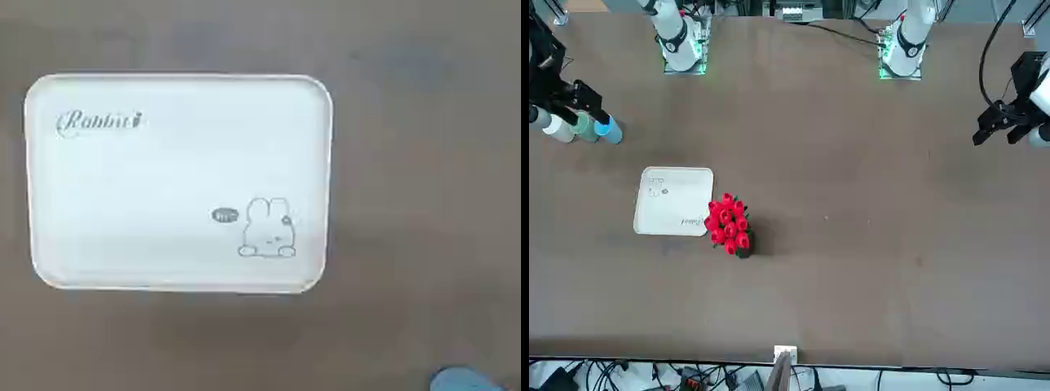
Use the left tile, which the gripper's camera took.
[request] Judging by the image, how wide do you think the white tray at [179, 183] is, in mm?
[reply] ~311 mm
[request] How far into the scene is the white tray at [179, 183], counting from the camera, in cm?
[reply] ~58 cm
